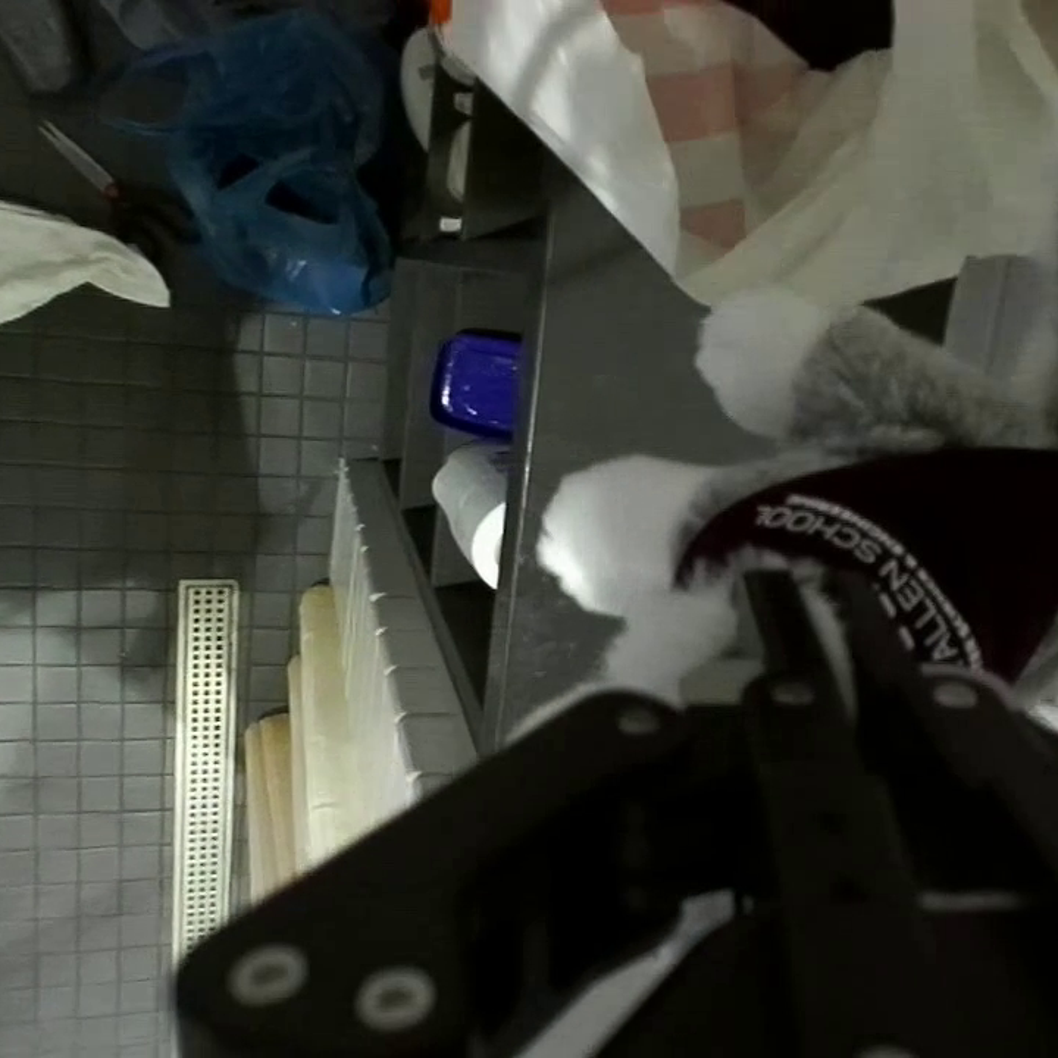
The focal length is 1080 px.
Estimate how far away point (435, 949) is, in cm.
8.7
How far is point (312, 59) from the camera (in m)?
1.18
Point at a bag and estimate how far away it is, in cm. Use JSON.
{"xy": [274, 130], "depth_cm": 118.0}
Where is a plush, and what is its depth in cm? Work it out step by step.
Position in the image: (933, 482)
Endpoints: (828, 308), (1054, 690)
Apparent size = √((1054 − 828)² + (690 − 308)²) = 444 px
Physical size ≈ 7.5 cm
Depth = focal length × physical size / apparent size = 1080 × 7.5 / 444 = 18.2 cm
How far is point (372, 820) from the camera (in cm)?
71.4
